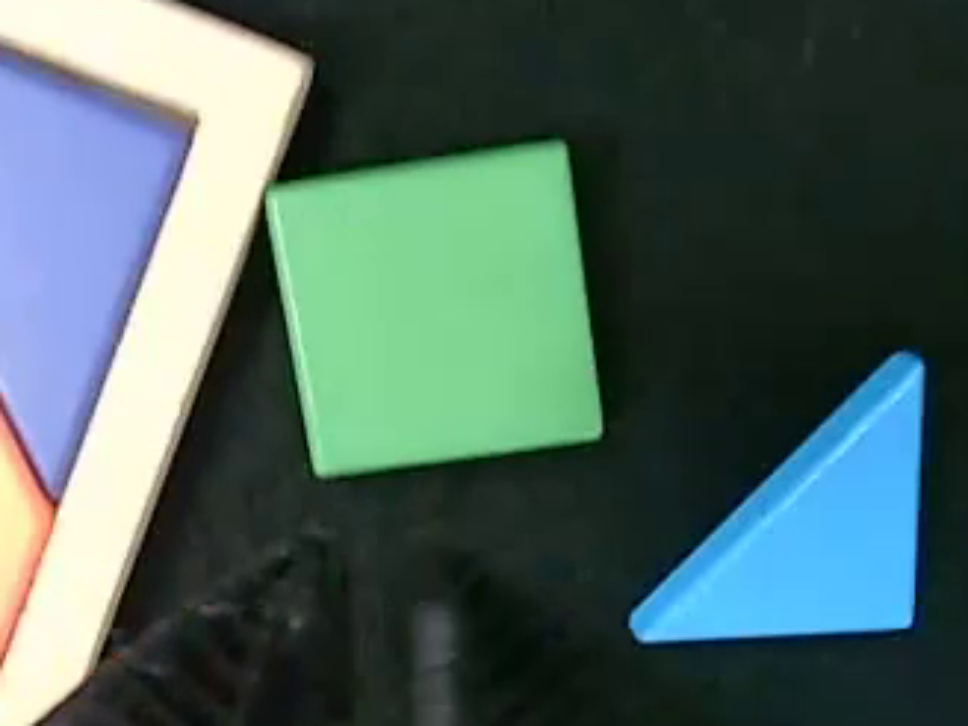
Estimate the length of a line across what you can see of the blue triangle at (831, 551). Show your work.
Physical size ≈ 2.6 cm
Edge pixels: (761, 481), (907, 627)
Size in pixels = √((907 - 761)² + (627 - 481)²) = 206 px
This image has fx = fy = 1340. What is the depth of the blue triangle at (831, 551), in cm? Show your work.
Depth = focal length · physical size / size in pixels = 1340 · 2.6 / 206 = 16.9 cm
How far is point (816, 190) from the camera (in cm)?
16.1
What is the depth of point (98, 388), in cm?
16.0
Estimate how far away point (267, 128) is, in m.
0.153
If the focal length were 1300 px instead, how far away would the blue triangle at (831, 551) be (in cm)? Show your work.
Depth = focal length · physical size / size in pixels = 1300 · 2.6 / 206 = 16.4 cm
